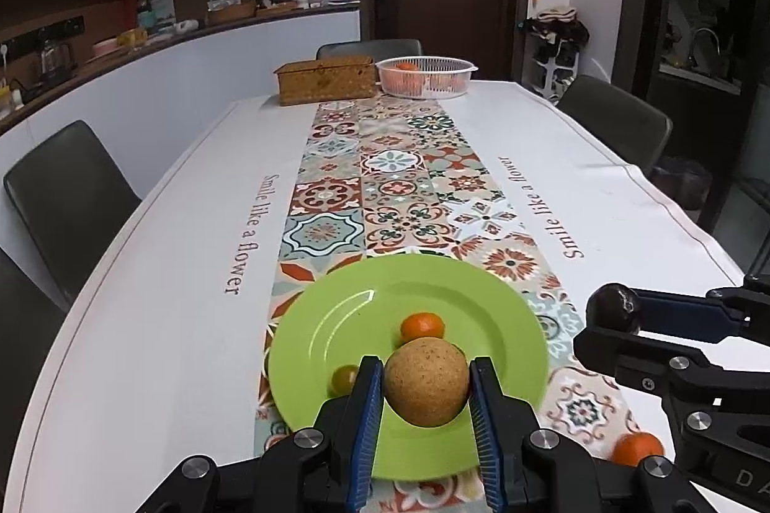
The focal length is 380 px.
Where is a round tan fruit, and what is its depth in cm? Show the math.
Location: (425, 380)
Edges: (383, 382), (469, 382)
Span in the image = 469 - 383 = 86 px
Actual span: about 2.6 cm
Distance = focal length * actual span / span in the image = 380 * 2.6 / 86 = 11.5 cm
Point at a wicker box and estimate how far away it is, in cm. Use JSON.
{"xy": [326, 80], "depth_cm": 86.4}
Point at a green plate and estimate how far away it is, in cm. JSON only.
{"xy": [319, 340], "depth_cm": 30.6}
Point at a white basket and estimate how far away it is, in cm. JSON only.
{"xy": [427, 76], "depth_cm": 84.5}
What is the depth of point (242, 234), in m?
0.44
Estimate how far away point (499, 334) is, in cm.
31.3
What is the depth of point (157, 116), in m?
1.20
